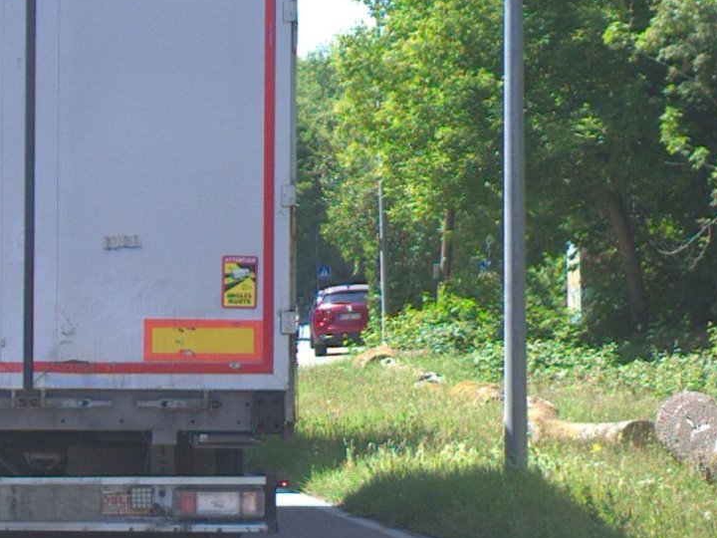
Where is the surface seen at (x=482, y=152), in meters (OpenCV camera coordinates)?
(1.90, -1.76, 52.44)

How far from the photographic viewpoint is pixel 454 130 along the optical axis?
53429 millimetres

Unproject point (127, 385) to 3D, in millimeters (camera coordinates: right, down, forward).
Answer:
(-1070, 533, 15825)

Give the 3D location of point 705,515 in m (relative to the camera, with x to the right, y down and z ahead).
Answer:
(1.99, 1.41, 19.71)

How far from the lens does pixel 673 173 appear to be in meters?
52.8

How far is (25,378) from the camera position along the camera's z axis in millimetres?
15685

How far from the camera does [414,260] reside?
60632mm

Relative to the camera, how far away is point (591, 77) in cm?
5520

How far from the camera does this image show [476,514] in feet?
68.3

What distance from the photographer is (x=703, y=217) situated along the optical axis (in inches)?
2073

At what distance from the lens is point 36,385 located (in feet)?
51.9

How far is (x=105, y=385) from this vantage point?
15839 mm
